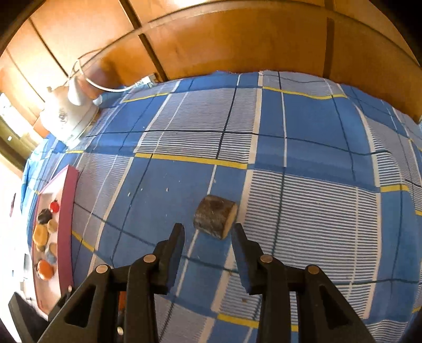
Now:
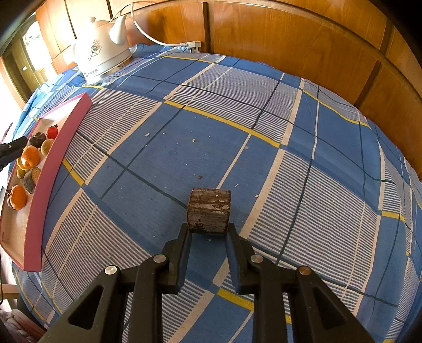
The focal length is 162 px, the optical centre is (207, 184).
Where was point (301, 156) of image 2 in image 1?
[271, 169]
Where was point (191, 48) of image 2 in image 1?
[147, 83]
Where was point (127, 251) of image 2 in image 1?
hidden
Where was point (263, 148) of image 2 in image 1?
[231, 176]
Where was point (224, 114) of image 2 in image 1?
[188, 152]
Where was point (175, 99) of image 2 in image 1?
[143, 150]
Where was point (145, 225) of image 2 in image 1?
hidden
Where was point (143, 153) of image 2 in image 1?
[130, 213]
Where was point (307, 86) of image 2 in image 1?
[266, 80]
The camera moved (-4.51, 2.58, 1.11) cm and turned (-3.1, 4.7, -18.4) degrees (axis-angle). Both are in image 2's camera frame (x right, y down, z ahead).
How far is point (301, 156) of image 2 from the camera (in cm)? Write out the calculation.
Same point in image 1: (271, 169)
Lens distortion: too large to triangulate
Depth ~ 15.6 cm
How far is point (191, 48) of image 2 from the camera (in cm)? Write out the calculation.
Same point in image 1: (147, 83)
Lens distortion: too large to triangulate
Depth ~ 29.1 cm
